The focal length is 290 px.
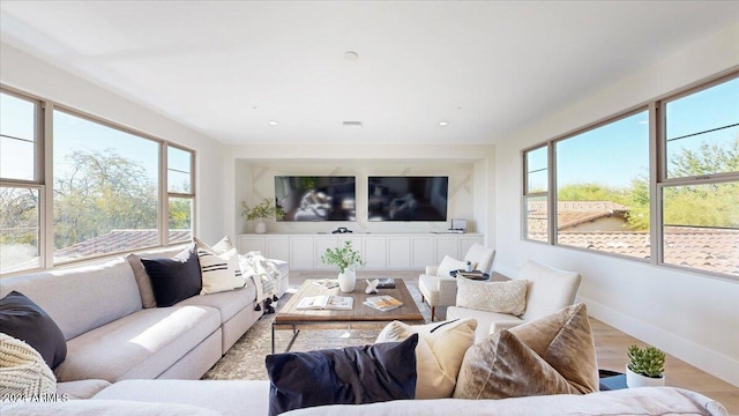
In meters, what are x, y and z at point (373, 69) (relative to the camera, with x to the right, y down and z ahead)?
(0.04, -1.22, 2.61)

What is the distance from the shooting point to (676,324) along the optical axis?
2.40 metres

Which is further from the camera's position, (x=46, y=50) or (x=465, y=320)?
(x=46, y=50)

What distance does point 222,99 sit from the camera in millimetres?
3314

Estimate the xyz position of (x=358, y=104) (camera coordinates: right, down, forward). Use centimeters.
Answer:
(-13, -121, 346)

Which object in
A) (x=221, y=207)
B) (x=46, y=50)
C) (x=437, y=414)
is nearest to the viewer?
(x=437, y=414)

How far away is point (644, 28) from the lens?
2.07 metres

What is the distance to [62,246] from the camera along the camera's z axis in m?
2.72

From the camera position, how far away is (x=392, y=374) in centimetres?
85

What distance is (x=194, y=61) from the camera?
8.09ft

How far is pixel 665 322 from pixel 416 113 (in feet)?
10.4

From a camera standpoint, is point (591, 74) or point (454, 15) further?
point (591, 74)

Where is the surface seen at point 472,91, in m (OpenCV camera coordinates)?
(1.09, -1.23, 3.12)

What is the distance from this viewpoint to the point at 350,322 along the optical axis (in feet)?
7.13

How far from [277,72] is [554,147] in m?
3.65

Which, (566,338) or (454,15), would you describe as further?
(454,15)

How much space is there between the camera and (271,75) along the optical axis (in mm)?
2725

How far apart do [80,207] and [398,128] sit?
385 cm

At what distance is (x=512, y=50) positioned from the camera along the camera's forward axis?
7.59 ft

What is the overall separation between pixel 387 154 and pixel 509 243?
266 cm

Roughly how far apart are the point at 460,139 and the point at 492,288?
11.4ft

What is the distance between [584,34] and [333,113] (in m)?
2.61

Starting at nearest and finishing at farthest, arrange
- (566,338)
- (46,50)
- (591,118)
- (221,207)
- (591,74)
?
(566,338)
(46,50)
(591,74)
(591,118)
(221,207)
